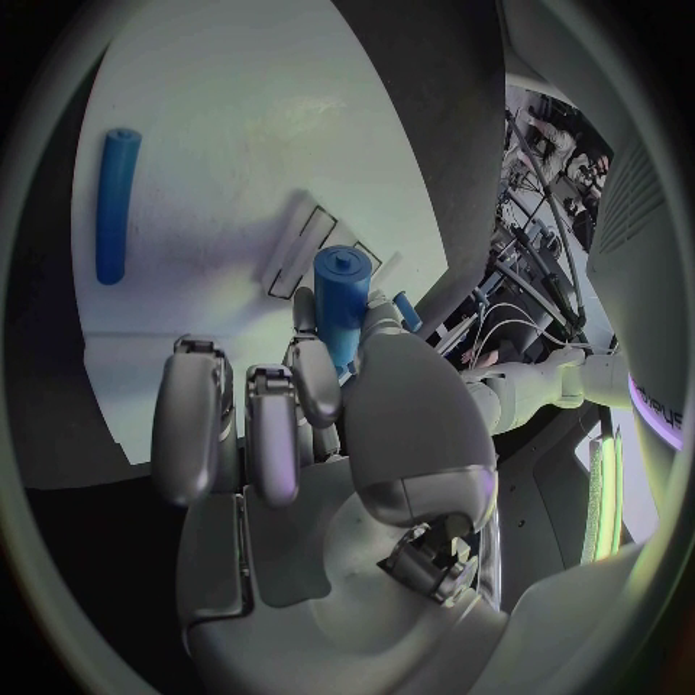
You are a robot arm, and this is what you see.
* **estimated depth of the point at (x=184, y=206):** 63 millimeters
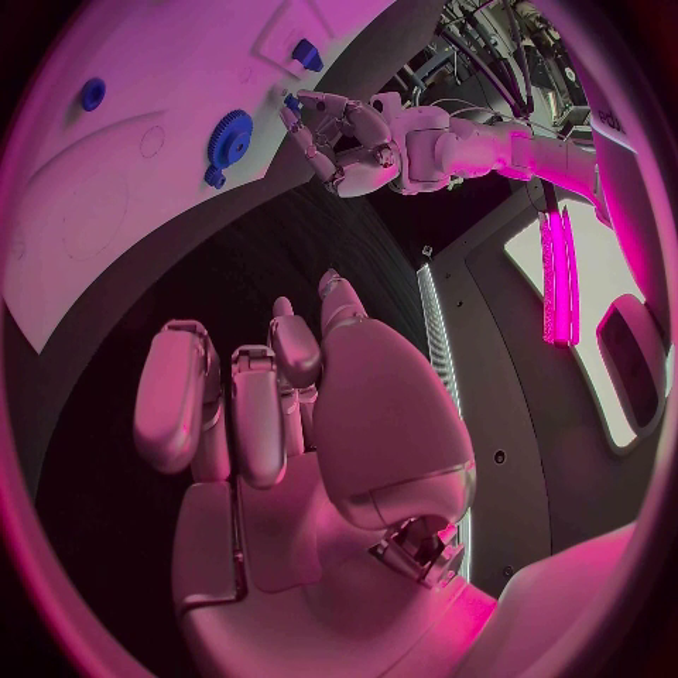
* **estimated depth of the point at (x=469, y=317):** 1966 millimeters
